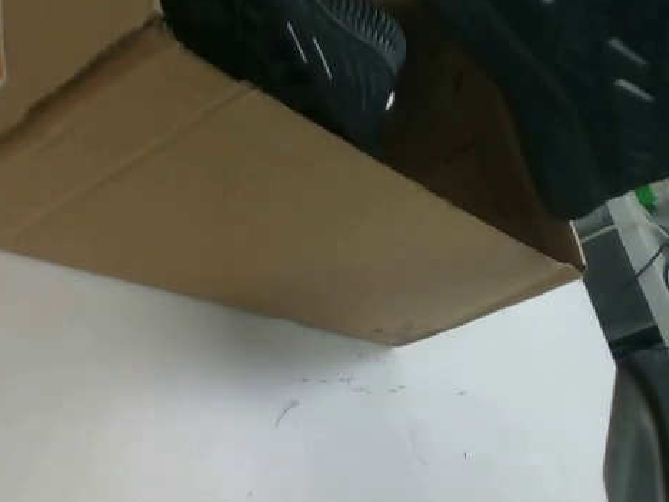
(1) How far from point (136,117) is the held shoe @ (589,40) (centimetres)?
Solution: 20.4
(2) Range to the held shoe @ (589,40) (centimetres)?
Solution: 36.3
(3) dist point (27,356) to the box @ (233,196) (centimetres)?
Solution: 9.2
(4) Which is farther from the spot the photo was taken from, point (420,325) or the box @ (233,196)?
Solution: point (420,325)
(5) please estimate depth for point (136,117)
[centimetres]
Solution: 25.3
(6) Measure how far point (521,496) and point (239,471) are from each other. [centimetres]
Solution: 28.3
